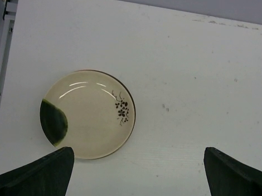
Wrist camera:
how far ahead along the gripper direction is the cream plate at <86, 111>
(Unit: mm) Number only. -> 178
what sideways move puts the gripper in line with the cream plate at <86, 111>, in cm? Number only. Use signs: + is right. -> -9.7
